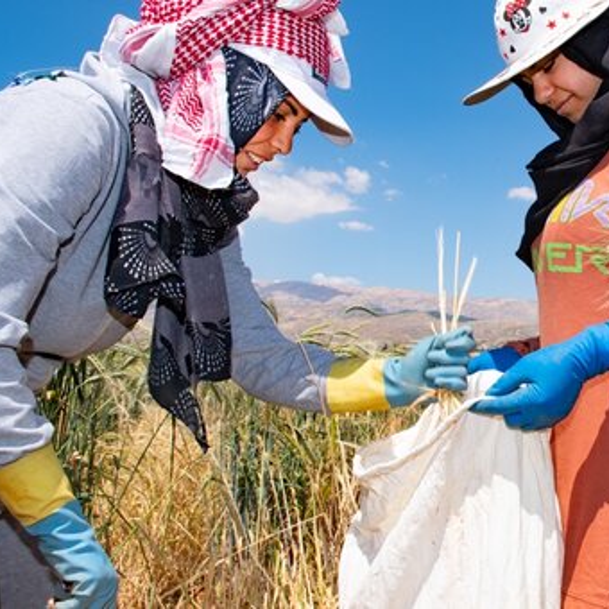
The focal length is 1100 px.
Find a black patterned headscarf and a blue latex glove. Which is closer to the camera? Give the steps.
Black patterned headscarf: at (183, 246), depth ≈ 152.3 cm
Blue latex glove: at (556, 377), depth ≈ 135.7 cm
Compare the depths: 135.7 < 152.3
Answer: blue latex glove
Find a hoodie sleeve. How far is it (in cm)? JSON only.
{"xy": [4, 257], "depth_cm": 122.9}
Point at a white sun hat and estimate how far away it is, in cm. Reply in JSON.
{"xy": [303, 88], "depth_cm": 149.5}
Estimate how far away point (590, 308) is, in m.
1.455
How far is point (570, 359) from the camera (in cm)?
135.0
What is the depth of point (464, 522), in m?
1.539
